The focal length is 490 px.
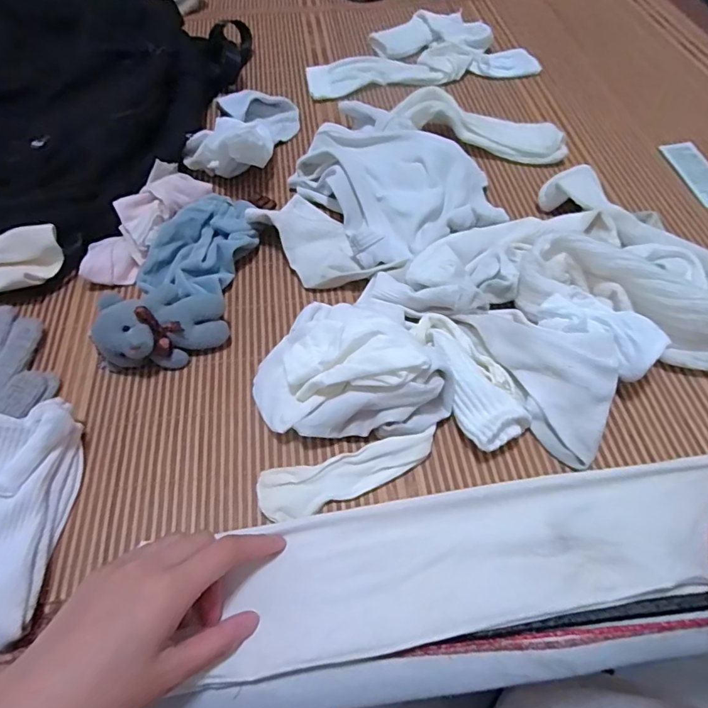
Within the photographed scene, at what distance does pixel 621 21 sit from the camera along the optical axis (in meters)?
0.746

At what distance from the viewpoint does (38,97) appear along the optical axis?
0.577 metres

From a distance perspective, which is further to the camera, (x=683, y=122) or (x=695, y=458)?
(x=683, y=122)

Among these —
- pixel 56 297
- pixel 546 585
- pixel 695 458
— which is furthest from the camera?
pixel 56 297

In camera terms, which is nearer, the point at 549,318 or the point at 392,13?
the point at 549,318

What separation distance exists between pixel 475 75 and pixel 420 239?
343 millimetres

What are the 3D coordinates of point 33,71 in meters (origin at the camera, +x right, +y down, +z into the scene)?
(-0.395, -0.348, 0.588)

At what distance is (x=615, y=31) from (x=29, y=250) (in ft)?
2.771

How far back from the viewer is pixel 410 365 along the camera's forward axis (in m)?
0.342

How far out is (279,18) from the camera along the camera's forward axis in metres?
0.755

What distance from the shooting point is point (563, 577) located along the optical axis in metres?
0.317

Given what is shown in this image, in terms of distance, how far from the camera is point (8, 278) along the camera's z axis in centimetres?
45.4

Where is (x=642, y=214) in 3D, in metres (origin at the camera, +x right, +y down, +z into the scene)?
(0.277, -0.134, 0.476)

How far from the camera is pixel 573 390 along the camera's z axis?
0.374 m

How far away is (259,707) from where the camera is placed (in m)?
0.302

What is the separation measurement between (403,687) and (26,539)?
0.860 feet

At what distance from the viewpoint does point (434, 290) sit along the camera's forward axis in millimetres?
413

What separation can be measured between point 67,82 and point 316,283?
17.01 inches

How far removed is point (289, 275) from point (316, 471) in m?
0.206

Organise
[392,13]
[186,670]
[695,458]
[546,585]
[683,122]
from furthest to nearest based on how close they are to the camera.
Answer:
[392,13]
[683,122]
[695,458]
[546,585]
[186,670]

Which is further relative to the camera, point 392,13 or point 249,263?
point 392,13

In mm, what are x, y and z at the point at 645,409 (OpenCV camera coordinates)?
(229, 44, 393)

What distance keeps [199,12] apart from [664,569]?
897 mm
